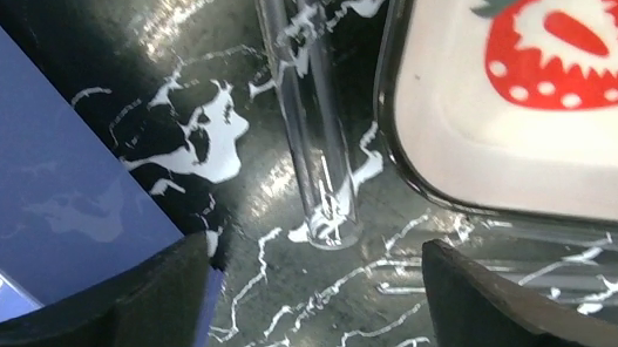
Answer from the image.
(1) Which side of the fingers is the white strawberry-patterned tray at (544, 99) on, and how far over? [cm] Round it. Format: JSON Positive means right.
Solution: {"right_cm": 8}
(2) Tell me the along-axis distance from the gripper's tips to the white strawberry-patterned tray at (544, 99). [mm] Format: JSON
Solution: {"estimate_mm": 43}
